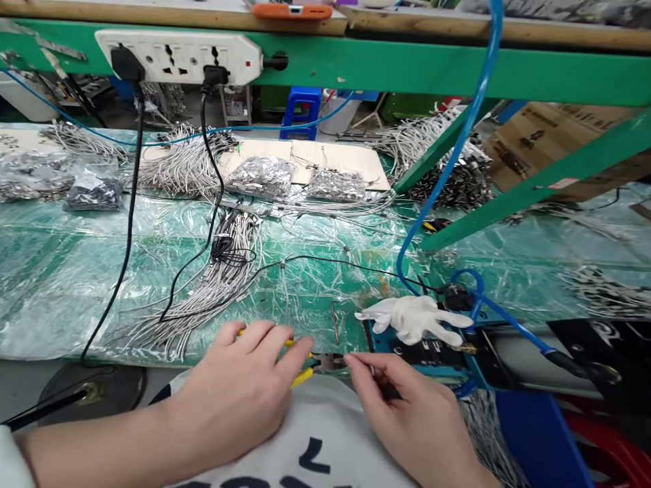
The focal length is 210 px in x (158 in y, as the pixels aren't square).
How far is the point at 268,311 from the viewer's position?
0.497 metres

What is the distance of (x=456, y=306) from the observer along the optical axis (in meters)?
0.419

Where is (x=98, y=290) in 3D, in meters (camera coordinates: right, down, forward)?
(-0.570, 0.160, 0.420)

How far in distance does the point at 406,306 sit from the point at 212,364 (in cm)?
35.5

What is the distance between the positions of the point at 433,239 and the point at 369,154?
24.04 inches

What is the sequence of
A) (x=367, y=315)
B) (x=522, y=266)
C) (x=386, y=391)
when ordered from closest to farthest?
(x=386, y=391), (x=367, y=315), (x=522, y=266)

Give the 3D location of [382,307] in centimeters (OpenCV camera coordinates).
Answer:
(10.8, 17.1, 47.4)

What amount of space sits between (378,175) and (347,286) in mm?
652

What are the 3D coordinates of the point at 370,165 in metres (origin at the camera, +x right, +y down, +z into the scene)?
(0.177, -0.439, 0.984)

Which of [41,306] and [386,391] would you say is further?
[41,306]

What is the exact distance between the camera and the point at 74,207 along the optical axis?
50.4 cm

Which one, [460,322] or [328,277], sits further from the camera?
[328,277]

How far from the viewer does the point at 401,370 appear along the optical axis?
0.205 m

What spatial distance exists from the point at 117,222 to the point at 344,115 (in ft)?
8.370

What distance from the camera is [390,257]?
704mm

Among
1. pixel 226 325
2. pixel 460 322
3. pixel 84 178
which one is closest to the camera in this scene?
pixel 226 325

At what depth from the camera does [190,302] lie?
1.490 ft

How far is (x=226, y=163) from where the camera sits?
80.5 cm

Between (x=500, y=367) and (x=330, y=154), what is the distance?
99.4cm

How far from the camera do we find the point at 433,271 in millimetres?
715

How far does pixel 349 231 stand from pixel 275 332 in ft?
1.859

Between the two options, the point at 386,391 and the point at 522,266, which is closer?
the point at 386,391

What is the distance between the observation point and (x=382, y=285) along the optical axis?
630 mm
